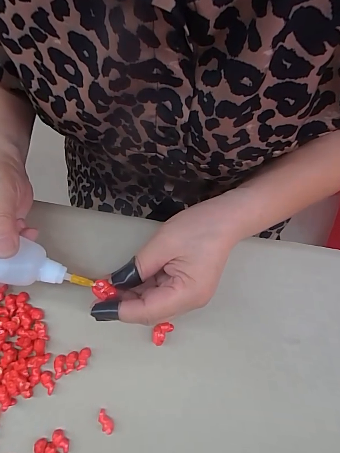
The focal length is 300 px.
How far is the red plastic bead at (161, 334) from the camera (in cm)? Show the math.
Edges: (168, 322), (153, 342)
Actual size ≈ 2.2 cm
Apparent size = √((168 − 153)² + (342 − 322)²) = 25 px
Distance from the camera = focal length × actual size / apparent size = 300 × 2.2 / 25 = 26.4 cm
